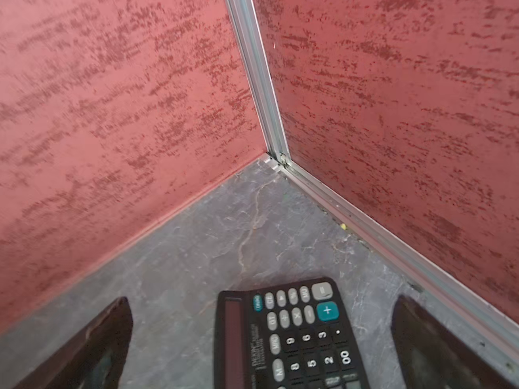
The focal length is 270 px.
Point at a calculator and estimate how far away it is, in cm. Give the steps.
Location: (311, 339)
Opposite edges: (213, 340), (355, 340)
Size in the image = 355 - 213 = 142 px
Actual size: about 14.8 cm
Distance = focal length * actual size / size in the image = 270 * 14.8 / 142 = 28.1 cm
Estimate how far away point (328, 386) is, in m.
0.25
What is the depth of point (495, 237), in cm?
26.3
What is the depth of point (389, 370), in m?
0.26
